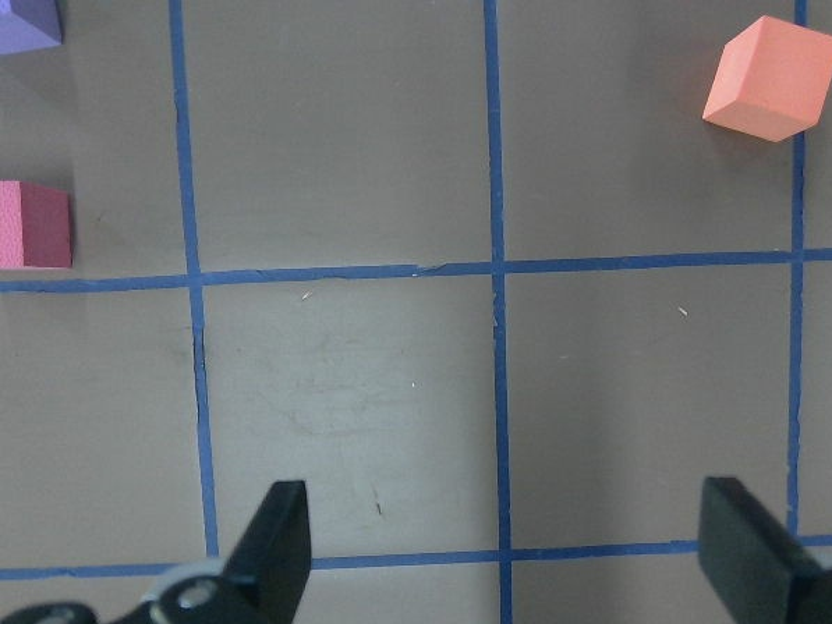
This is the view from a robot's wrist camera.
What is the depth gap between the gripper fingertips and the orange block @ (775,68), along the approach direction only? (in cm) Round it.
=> about 34 cm
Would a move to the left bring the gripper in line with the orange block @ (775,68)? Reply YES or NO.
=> NO
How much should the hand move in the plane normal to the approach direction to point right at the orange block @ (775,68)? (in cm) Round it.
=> 20 cm right, then 16 cm up
